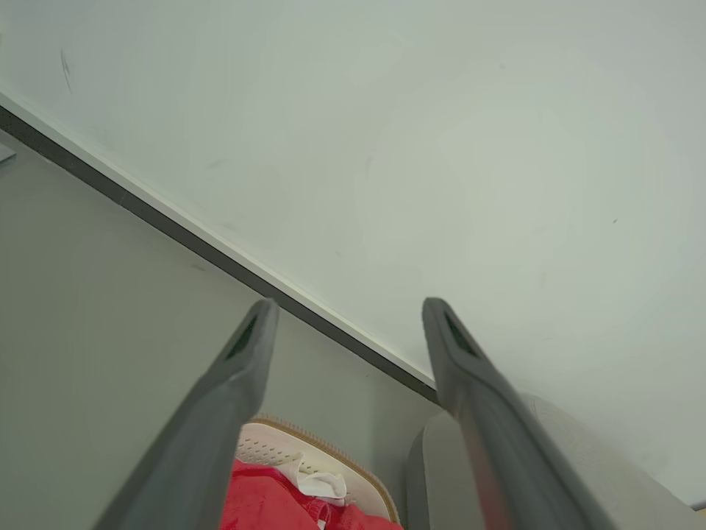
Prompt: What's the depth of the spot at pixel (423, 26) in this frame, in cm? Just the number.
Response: 51.4

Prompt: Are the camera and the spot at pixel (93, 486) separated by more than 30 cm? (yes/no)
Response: Yes

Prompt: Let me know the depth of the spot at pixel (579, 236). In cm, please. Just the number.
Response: 68.8

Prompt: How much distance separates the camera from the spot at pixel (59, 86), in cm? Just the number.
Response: 57.2

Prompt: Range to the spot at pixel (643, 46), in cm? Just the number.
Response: 51.3

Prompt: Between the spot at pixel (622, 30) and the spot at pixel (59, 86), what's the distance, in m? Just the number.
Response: 0.863

